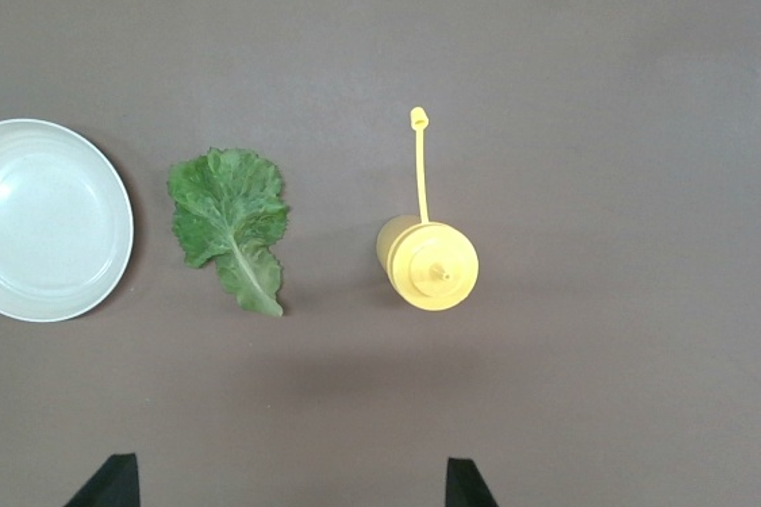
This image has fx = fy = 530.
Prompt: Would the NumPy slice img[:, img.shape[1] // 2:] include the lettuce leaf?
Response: no

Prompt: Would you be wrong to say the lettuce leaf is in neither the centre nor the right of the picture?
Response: no

